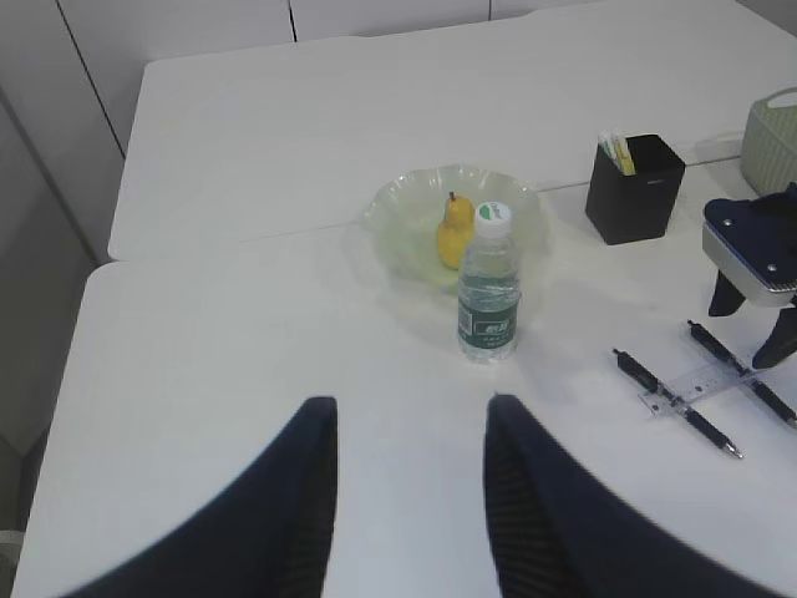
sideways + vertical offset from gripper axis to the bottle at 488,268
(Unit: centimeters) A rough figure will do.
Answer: 7 centimeters to the right and 11 centimeters down
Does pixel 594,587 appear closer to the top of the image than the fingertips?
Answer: no
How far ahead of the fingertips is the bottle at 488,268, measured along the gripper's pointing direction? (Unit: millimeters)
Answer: 408 millimeters
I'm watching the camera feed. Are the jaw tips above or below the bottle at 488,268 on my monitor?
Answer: below
